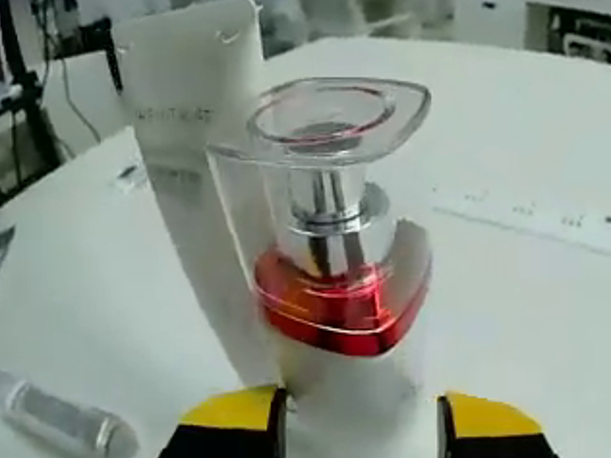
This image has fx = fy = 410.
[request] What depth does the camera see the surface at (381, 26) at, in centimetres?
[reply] 162.4 cm
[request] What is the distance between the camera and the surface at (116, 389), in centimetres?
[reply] 22.5 cm
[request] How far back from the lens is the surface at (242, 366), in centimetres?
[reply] 15.5 cm
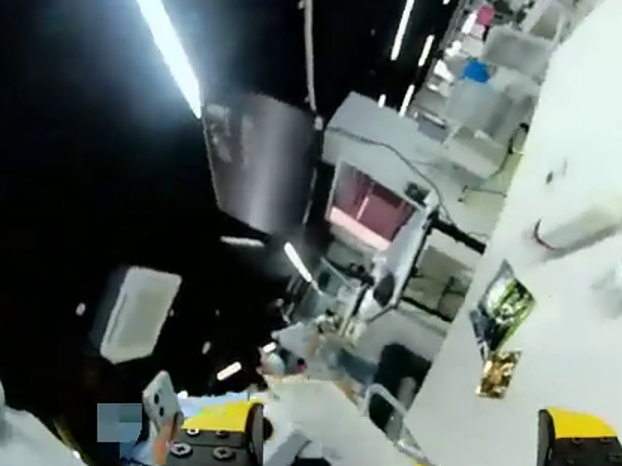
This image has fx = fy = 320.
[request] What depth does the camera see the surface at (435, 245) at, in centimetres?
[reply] 189.0 cm
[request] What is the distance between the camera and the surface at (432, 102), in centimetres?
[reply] 467.1 cm
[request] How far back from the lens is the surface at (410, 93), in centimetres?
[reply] 496.2 cm
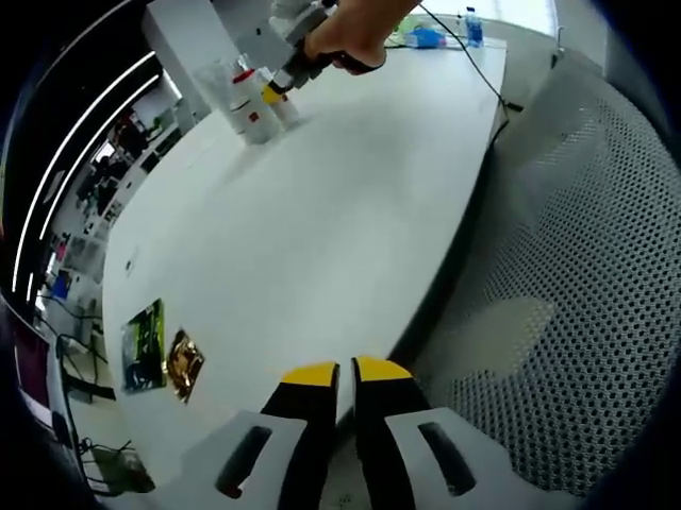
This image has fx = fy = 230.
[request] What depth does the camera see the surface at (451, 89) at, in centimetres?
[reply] 29.1 cm
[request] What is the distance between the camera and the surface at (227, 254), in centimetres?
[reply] 22.2 cm
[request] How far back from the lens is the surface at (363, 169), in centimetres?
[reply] 22.6 cm
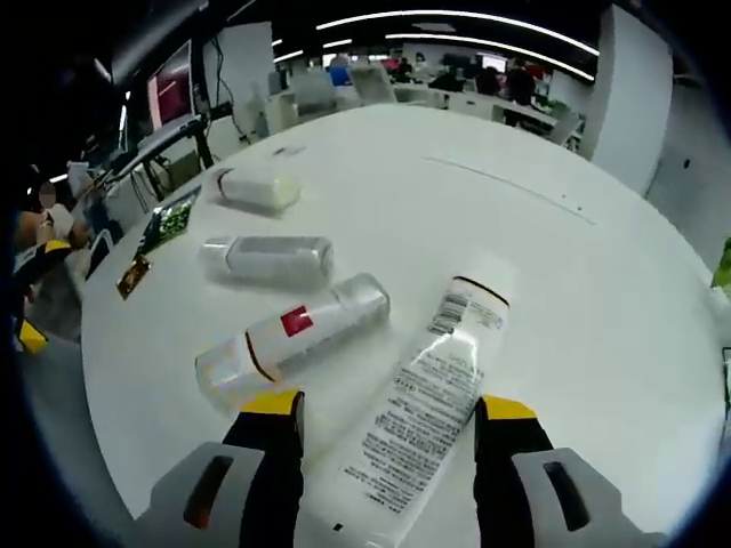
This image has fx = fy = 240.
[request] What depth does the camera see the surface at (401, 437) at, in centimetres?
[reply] 9.1 cm
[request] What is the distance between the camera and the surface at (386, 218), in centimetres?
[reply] 22.7 cm
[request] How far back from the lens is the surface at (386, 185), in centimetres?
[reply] 27.3 cm
